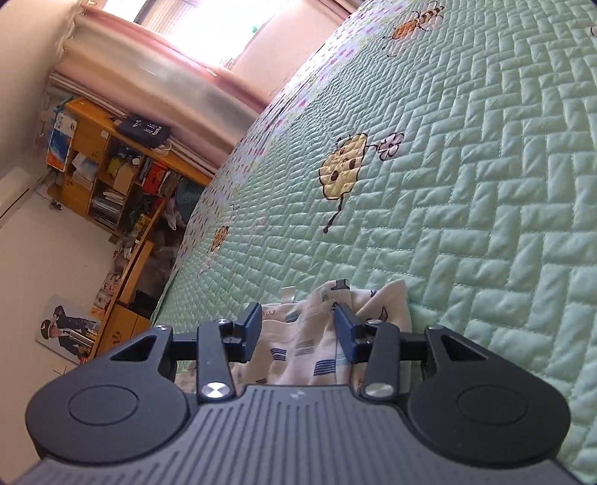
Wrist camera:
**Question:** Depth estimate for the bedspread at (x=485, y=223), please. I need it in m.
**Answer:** 0.124

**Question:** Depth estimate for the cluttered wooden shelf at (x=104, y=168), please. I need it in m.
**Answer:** 1.874

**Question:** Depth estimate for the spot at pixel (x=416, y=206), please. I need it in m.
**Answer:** 0.174

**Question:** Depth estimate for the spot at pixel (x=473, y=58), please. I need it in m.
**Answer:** 0.178

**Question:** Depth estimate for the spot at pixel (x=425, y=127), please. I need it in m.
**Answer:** 0.200

